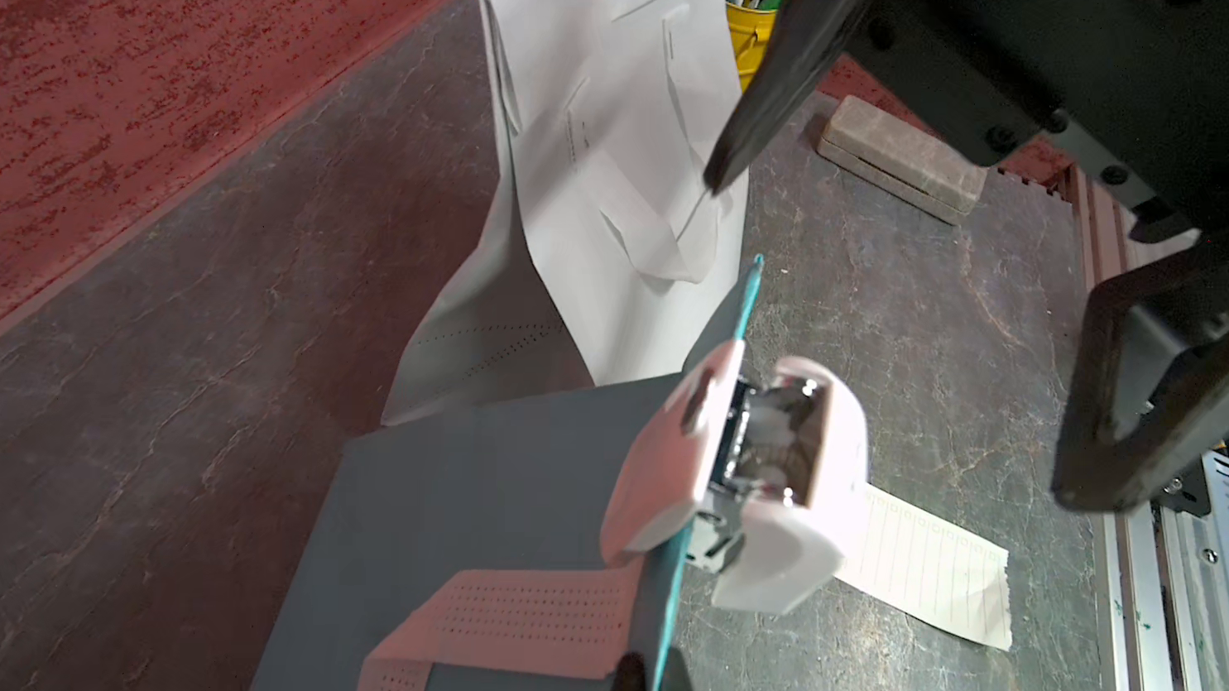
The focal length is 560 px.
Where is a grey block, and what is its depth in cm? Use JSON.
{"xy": [885, 151], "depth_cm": 55.3}
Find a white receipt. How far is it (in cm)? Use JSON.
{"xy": [929, 568], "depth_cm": 37.1}
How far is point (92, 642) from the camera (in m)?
0.274
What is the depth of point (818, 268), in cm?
49.9
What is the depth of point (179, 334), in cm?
36.3
